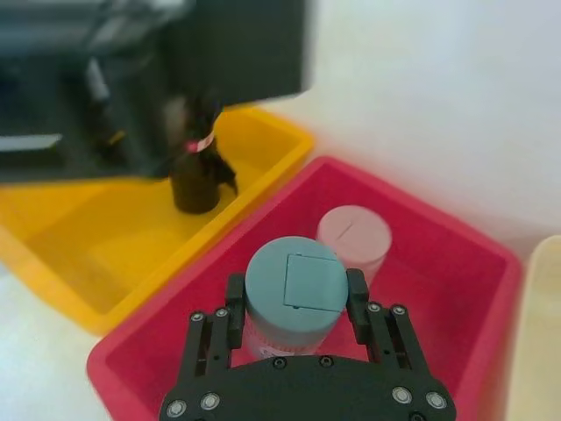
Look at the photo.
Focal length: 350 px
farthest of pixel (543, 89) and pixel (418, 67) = pixel (418, 67)
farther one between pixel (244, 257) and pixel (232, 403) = pixel (244, 257)
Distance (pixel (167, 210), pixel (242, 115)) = 5.0 inches
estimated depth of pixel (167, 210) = 13.9 inches
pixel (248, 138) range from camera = 15.0 inches
